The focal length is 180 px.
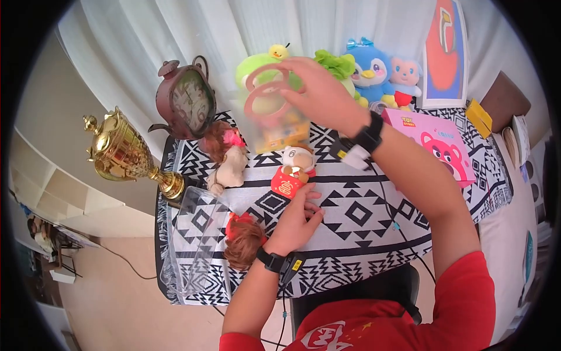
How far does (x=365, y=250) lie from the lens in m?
0.366

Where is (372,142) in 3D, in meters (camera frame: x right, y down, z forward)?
(0.121, -0.053, 0.216)

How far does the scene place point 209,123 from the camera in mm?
465

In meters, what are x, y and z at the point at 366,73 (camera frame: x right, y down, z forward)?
(0.235, -0.303, 0.395)

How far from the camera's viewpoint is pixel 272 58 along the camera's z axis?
35.5 centimetres

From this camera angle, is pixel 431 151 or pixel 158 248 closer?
pixel 431 151

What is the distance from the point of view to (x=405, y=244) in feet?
1.166

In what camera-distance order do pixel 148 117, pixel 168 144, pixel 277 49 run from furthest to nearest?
1. pixel 168 144
2. pixel 148 117
3. pixel 277 49

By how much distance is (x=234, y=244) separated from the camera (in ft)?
1.139

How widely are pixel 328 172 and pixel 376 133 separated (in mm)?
241

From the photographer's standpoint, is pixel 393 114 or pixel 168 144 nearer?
pixel 393 114

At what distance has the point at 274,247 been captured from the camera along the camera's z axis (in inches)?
12.82

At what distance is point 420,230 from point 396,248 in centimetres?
9.0

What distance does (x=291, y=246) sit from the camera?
13.05 inches

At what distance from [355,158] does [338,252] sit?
0.753ft

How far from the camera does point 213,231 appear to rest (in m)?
0.421

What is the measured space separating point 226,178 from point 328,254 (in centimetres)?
29.9

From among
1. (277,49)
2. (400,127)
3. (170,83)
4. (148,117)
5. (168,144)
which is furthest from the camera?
(168,144)

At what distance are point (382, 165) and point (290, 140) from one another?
26.5cm

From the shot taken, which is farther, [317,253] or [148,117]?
[148,117]

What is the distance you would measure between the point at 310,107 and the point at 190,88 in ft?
1.074

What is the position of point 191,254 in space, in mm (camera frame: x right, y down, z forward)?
(-240, 191, 403)

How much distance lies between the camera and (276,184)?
41.7 cm
